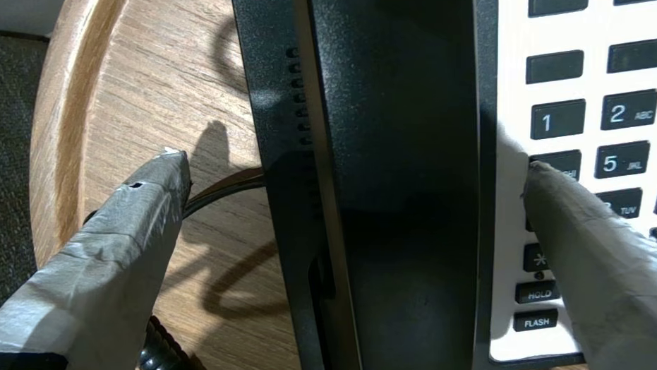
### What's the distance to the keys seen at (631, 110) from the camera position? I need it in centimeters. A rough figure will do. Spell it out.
thirteen centimetres

